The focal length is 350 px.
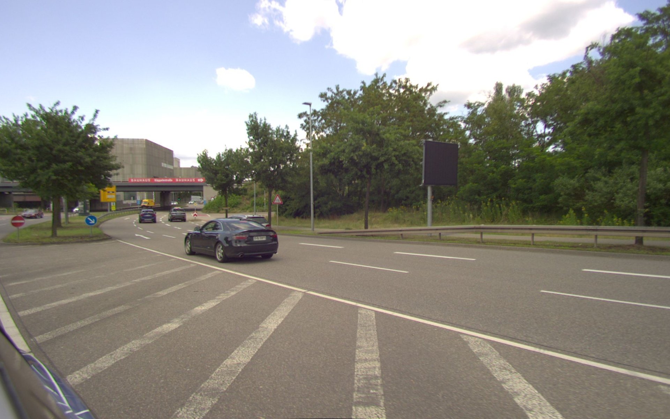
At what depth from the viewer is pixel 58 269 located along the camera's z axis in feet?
30.9

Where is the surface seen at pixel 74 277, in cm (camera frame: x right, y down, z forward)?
(-607, 160, 827)

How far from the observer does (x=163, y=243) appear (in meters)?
18.1

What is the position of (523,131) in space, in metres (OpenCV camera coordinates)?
(14.25, -5.53, 25.64)

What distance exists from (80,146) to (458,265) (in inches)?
808

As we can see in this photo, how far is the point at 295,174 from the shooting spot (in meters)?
29.9

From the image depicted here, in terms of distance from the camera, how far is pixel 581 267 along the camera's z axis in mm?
9049

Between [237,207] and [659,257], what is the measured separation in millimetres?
69717

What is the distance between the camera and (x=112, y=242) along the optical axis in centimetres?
1859

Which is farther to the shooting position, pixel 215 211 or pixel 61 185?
pixel 215 211

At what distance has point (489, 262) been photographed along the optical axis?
1025 centimetres

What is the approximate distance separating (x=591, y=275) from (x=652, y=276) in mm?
1193

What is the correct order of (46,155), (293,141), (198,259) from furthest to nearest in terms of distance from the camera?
(293,141) > (46,155) > (198,259)

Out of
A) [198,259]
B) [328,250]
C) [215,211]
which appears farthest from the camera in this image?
[215,211]

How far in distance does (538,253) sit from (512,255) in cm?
106

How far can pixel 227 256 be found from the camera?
33.7 ft

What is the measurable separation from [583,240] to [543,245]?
2.73m

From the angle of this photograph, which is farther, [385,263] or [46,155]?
[46,155]

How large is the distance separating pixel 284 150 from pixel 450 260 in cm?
1868

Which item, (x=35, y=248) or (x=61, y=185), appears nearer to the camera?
(x=35, y=248)

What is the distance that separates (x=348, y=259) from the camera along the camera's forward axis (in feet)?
37.8

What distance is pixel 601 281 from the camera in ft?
24.1

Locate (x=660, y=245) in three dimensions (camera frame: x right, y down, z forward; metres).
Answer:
(10.85, 1.20, 11.45)
